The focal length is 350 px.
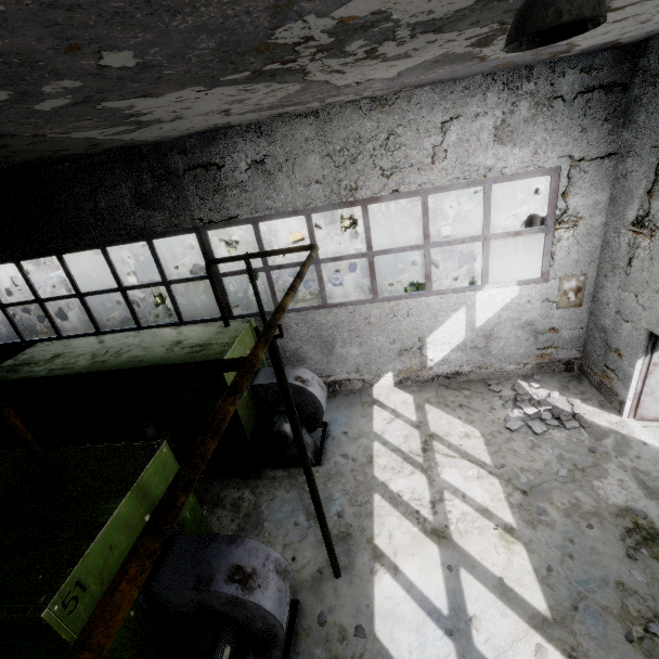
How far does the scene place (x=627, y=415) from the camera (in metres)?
7.38

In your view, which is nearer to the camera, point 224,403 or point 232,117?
point 224,403

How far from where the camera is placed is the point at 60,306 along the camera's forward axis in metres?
14.7

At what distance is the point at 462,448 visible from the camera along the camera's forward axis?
745 centimetres

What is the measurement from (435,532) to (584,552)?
2223 millimetres

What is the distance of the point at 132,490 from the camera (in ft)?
13.4

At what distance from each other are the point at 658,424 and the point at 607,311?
101 inches

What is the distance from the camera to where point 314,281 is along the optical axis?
20014mm

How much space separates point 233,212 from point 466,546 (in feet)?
26.6

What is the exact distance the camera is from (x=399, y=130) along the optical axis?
7.01 metres

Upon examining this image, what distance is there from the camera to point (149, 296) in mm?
19847

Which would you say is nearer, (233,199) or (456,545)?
(456,545)

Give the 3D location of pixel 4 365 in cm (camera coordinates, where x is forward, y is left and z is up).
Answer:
(823, 758, -86)

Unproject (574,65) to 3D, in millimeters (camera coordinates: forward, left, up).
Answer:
(6247, -4443, 4765)

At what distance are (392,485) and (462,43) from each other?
7059 millimetres

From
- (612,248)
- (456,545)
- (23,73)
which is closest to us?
(23,73)

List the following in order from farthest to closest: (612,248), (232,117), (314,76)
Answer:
(612,248)
(232,117)
(314,76)

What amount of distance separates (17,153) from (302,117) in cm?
490

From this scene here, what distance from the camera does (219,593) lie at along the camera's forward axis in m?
3.94

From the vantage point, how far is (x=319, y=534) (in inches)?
248

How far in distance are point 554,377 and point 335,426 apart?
584cm

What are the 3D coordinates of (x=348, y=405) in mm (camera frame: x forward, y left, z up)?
(9401, -523, -2086)

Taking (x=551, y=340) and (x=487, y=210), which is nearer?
(x=487, y=210)
